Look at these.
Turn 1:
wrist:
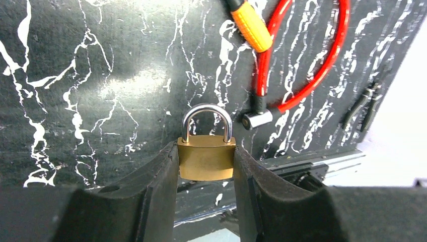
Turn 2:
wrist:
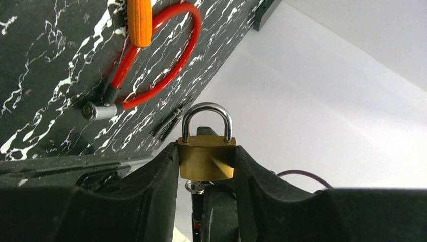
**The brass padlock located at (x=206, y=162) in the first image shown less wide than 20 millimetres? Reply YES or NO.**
NO

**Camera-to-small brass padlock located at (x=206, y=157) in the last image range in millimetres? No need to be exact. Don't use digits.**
One hundred thirty-nine millimetres

